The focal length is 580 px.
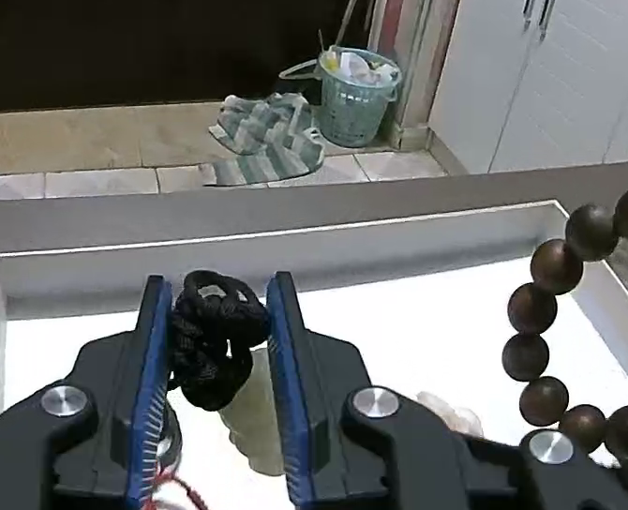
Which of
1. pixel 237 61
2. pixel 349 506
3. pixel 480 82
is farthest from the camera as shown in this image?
pixel 237 61

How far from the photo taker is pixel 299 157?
1.68 m

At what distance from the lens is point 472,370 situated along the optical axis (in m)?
0.29

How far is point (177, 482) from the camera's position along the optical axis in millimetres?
223

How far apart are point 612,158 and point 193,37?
4.141 feet

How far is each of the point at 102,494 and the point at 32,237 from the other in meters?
0.27

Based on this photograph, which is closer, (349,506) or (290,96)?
(349,506)

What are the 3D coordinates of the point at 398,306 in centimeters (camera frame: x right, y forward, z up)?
(4.7, 31.7, -2.9)

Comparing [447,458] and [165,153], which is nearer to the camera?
[447,458]

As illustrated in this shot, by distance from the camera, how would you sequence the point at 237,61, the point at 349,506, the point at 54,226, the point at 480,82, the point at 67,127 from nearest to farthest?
the point at 349,506, the point at 54,226, the point at 480,82, the point at 67,127, the point at 237,61

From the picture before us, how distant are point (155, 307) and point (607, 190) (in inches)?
17.66

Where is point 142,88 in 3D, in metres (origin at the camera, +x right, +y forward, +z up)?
(-0.547, 1.751, 0.531)

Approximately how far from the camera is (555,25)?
3.912 ft

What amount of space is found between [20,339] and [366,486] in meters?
0.23

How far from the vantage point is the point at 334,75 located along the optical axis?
1.65 m

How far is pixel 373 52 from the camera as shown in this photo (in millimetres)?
1848

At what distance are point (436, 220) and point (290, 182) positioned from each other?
1.34 m

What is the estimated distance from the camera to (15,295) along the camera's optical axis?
25.6cm

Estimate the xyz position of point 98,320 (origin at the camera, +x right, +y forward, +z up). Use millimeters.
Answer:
(-104, 270, -34)

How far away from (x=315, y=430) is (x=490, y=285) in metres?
0.28

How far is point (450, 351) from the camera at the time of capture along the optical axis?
301mm

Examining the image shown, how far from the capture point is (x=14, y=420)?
0.232 feet

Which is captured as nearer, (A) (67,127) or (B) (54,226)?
(B) (54,226)
